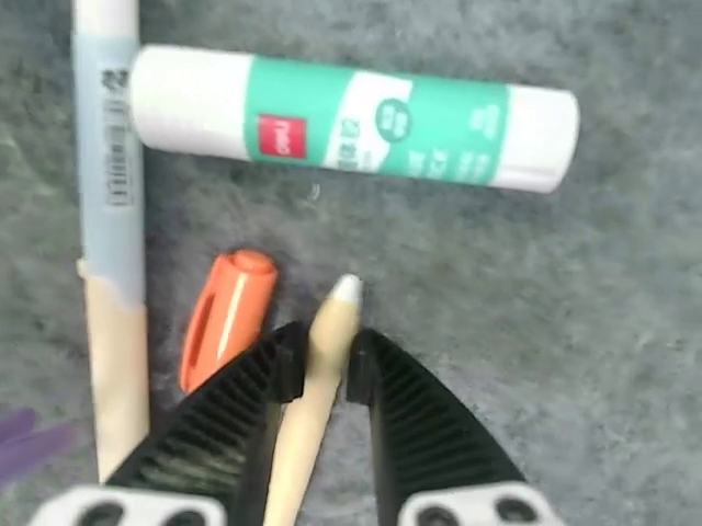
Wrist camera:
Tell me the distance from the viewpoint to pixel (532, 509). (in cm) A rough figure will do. 7 centimeters
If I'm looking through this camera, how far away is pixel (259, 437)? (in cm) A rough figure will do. 9 centimeters
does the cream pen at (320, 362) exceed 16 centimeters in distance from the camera no
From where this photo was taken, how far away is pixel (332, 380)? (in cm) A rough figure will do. 12 centimeters
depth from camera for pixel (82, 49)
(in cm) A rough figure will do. 10 centimeters
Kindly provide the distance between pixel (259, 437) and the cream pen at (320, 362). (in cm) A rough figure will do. 3 centimeters
